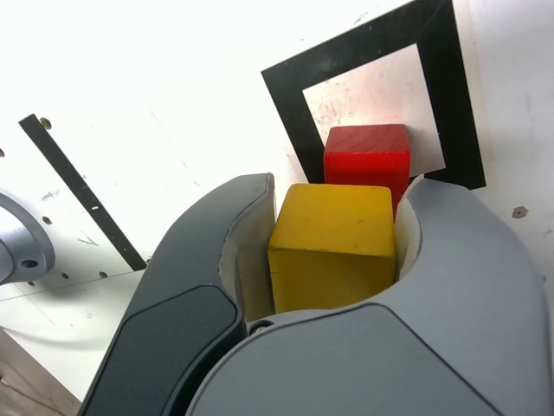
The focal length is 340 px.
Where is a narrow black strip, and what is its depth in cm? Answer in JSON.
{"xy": [31, 126], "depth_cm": 24.9}
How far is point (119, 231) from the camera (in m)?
0.286
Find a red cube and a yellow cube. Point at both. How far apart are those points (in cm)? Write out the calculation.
Red cube: at (364, 155), depth: about 15.8 cm
Yellow cube: at (331, 253), depth: about 10.3 cm
Offset across the image: about 4.6 cm
Depth offset = 15.8 - 10.3 = 5.5 cm
Straight-line distance = sqrt(offset across the image^2 + depth offset^2) = sqrt(4.6^2 + 5.5^2) = 7.2 cm
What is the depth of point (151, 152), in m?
0.235
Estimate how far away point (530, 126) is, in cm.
17.0
